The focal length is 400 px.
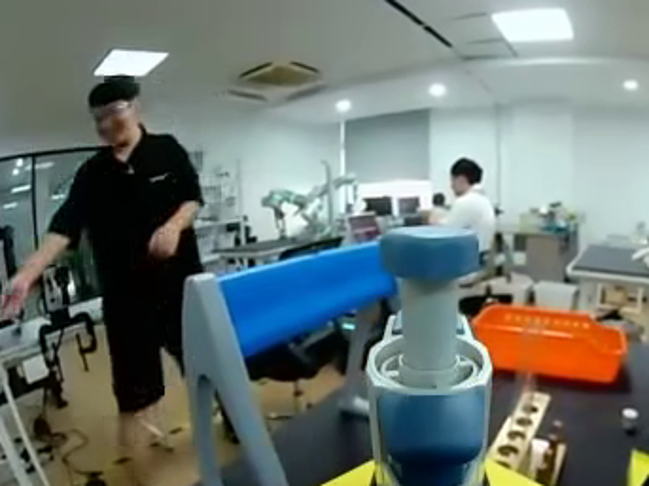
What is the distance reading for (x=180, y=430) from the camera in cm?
194.4

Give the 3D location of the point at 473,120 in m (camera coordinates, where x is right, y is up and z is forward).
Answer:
(2.105, 1.902, 5.515)

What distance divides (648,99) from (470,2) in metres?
3.031

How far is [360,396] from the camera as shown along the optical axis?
0.633 metres

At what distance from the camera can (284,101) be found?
16.976 ft

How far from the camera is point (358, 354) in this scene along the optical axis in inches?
22.42

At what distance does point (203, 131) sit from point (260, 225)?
162.4cm

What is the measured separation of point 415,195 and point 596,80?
10.649 feet

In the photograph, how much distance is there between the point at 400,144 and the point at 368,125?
70.3 cm

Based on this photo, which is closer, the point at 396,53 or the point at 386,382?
the point at 386,382

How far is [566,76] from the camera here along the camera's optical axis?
11.915ft

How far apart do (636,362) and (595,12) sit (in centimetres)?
299.1

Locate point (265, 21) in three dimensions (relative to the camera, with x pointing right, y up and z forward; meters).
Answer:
(-0.592, 1.857, 3.004)

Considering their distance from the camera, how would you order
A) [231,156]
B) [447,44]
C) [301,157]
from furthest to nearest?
[301,157], [231,156], [447,44]

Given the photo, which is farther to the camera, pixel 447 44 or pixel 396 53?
pixel 396 53

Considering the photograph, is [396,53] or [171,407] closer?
[171,407]

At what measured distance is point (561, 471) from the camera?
1.179ft

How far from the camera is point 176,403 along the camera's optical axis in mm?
2268

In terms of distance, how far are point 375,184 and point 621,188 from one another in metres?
3.804

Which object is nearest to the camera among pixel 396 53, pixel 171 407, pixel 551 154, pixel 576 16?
pixel 171 407

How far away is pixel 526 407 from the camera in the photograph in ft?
1.257

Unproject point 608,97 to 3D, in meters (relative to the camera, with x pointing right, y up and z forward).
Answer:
(3.417, 2.075, 3.984)

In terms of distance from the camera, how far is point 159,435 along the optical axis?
1.805 meters
